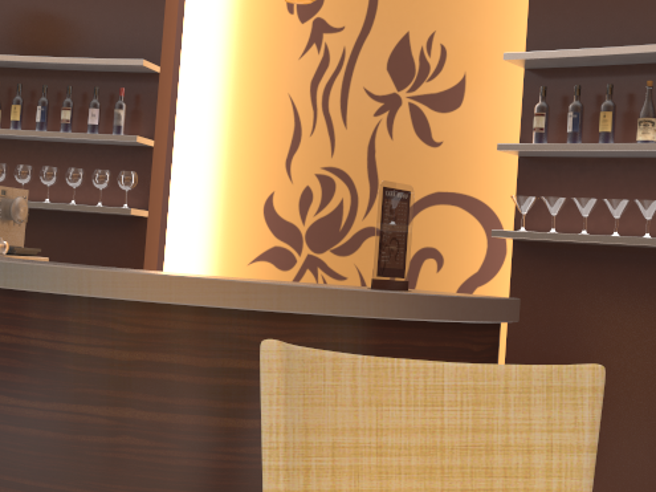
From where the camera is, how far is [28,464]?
13.7 ft

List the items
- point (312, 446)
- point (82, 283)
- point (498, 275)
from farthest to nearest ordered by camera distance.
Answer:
1. point (498, 275)
2. point (82, 283)
3. point (312, 446)

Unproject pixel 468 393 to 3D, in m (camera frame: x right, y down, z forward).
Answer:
(0.31, 0.32, 2.65)

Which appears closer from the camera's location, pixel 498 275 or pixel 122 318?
pixel 122 318

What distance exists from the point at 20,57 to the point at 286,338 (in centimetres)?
347

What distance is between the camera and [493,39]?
690cm

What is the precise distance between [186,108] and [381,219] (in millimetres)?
3566

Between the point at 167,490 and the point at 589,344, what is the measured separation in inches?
97.8

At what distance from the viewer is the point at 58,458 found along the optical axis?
414 cm

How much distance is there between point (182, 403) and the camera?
411 centimetres

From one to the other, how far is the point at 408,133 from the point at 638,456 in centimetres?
240

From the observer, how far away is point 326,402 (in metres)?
2.55

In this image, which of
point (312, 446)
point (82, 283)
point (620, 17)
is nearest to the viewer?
point (312, 446)

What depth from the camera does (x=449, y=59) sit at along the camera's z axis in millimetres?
7010

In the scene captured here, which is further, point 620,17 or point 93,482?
point 620,17

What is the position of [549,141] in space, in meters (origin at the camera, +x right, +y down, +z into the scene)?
(1.09, -0.52, 5.94)

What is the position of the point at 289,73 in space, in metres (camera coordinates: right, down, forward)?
(-0.24, -1.10, 7.45)

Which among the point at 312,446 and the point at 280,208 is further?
the point at 280,208

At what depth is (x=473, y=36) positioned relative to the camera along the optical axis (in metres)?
6.95

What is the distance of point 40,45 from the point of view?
710 cm

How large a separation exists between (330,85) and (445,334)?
3093 millimetres

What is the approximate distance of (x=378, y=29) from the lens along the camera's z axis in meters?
7.21

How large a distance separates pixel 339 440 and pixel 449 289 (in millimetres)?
4437
